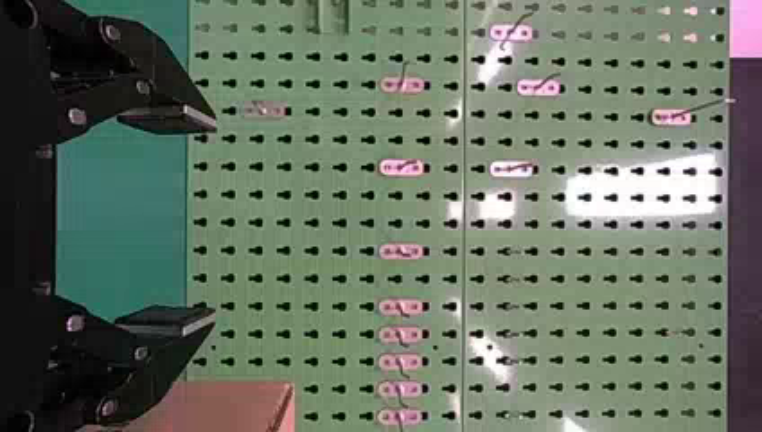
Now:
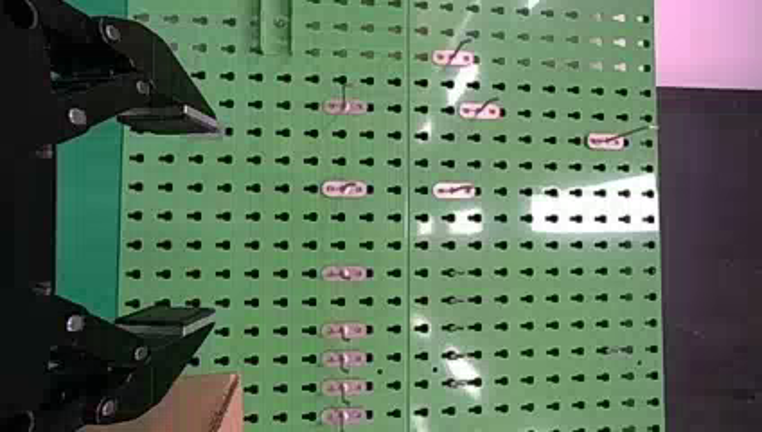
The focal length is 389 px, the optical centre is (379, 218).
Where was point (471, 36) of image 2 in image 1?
[531, 10]
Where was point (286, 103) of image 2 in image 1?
[343, 82]
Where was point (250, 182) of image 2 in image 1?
[309, 161]
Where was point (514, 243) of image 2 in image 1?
[572, 223]
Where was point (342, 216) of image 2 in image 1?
[399, 195]
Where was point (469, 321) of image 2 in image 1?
[525, 300]
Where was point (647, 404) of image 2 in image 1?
[709, 387]
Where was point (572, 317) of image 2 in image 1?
[630, 298]
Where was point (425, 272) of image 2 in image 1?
[481, 251]
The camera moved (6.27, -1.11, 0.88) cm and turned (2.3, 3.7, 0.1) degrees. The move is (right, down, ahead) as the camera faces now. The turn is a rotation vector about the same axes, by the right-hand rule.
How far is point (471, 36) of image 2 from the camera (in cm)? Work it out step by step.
In image 1: (531, 10)
Lens distortion: small
Without the rotation = (531, 10) rotated by (-2.3, -3.7, -0.1) degrees = (500, 34)
Disparity in x = 500 − 471 = 29 px
Pixels from centre = 500 − 379 = 121 px
Depth = (focal length × move right − pixels from centre × move ahead) ÷ disparity = (389 × 6.27 − 121 × 0.88) ÷ 29 = (2439.03 − 106.48) ÷ 29 = 2332.55 ÷ 29 = 80.4 cm
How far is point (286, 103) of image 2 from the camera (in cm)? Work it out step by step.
In image 1: (343, 82)
Lens distortion: small
Without the rotation = (343, 82) rotated by (-2.3, -3.7, -0.1) degrees = (318, 98)
Disparity in x = 318 − 286 = 32 px
Pixels from centre = 318 − 379 = -61 px
Depth = (focal length × move right − pixels from centre × move ahead) ÷ disparity = (389 × 6.27 − (-61) × 0.88) ÷ 32 = (2439.03 − (-53.68)) ÷ 32 = 2492.71 ÷ 32 = 77.9 cm
